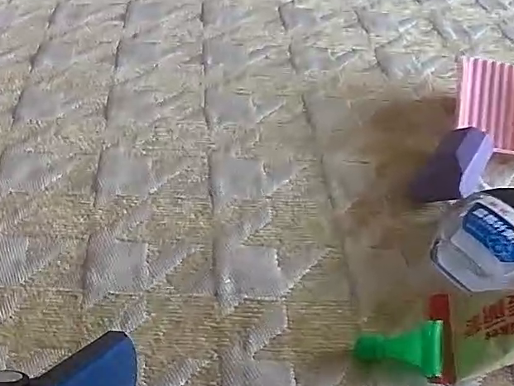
Q1. If a gradient fades the image to black at its top edge, which of the pink ribbed block seen at 506,101 or the purple block seen at 455,169 would be dimmed more? Return JSON.
A1. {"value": "the pink ribbed block"}

Q2. Sweeping a ruler's edge top-to-bottom across the picture, which object does it meet first, the purple block seen at 455,169 or the pink ribbed block seen at 506,101? Return JSON.
A2. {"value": "the pink ribbed block"}

Q3. In a 1x2 grid whose cells are indexed by decreasing x, which cell contains the pink ribbed block seen at 506,101, column 0 or column 1? Return JSON.
A3. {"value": "column 0"}

